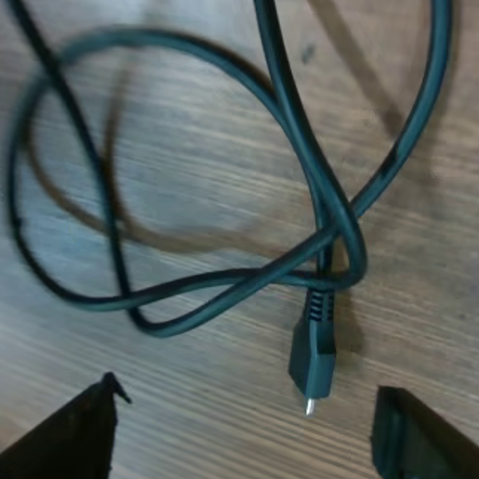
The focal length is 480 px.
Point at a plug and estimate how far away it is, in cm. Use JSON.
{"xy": [313, 335], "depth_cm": 17.9}
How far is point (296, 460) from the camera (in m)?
0.229
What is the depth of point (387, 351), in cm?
18.5
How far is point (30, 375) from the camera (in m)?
0.275
